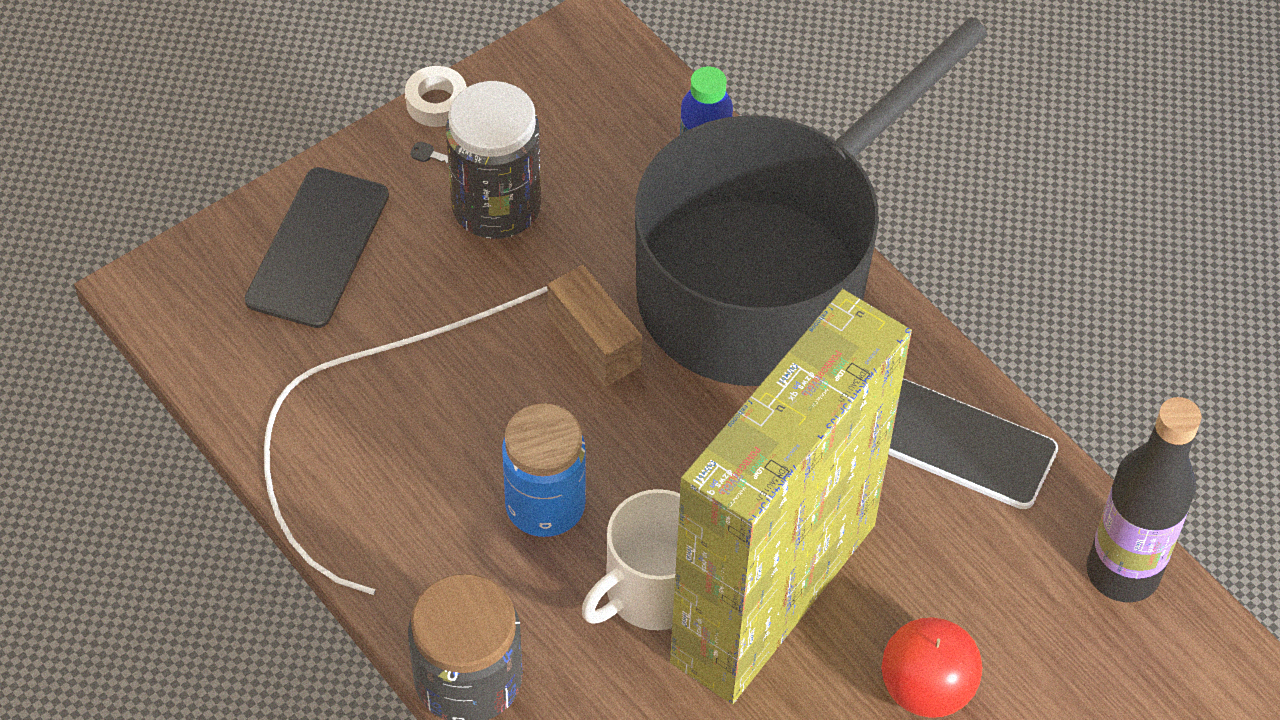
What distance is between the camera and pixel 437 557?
6.609ft

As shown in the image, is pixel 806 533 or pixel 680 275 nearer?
pixel 806 533

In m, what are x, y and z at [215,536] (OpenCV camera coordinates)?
(-0.499, 0.208, 2.971)

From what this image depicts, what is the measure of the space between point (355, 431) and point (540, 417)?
0.20 m

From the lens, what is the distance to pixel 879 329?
1.80 meters

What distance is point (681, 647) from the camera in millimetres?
1931

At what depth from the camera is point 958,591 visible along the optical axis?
6.579 feet

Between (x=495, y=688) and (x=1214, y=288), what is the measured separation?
5.189 feet

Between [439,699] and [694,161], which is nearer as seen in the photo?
[439,699]

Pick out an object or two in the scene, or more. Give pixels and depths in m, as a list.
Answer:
- phone (970, 446): 2.071 m

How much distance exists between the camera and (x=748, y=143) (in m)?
2.15

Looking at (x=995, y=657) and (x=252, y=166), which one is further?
(x=252, y=166)

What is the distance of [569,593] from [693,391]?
0.22 m

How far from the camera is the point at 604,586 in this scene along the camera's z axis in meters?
1.92

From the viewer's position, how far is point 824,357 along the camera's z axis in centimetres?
178.7

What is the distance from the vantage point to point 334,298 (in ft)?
7.03

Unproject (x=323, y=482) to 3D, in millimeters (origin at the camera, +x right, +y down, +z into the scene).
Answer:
(-257, 99, 2051)

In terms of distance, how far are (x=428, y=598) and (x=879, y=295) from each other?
514mm
